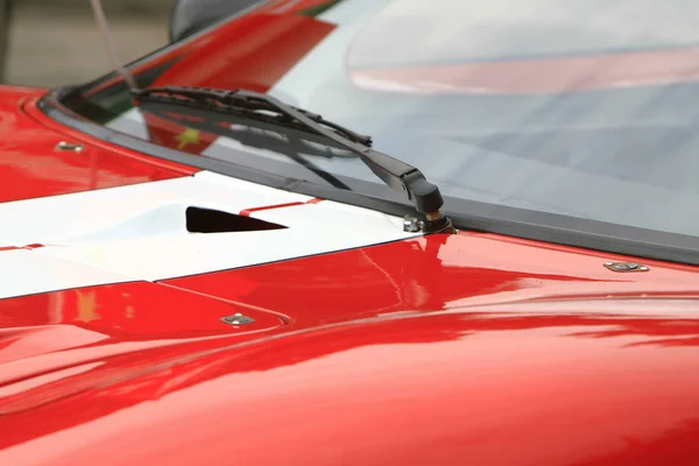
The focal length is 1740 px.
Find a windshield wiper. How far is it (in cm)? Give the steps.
Location: (317, 126)
Opposite edges: (133, 91), (443, 200)
Size in the image = sqrt((443 - 133)**2 + (200 - 91)**2) = 329 px
True size ~ 43.0 cm
Distance from the camera = focal length * true size / size in the image = 1740 * 43.0 / 329 = 227.4 cm
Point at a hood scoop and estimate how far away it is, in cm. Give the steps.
Location: (170, 224)
Opposite edges: (51, 242), (284, 226)
Size in the image = sqrt((284 - 51)**2 + (242 - 226)**2) = 234 px
True size ~ 29.3 cm
Distance from the camera = focal length * true size / size in the image = 1740 * 29.3 / 234 = 217.9 cm
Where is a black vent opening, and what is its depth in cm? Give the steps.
Location: (224, 221)
Opposite edges: (185, 217), (286, 227)
Size in the image = sqrt((286 - 185)**2 + (227 - 217)**2) = 101 px
True size ~ 12.7 cm
Distance from the camera = focal length * true size / size in the image = 1740 * 12.7 / 101 = 218.8 cm
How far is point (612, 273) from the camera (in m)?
1.980
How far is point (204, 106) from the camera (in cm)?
248.2
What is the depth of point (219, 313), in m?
1.884
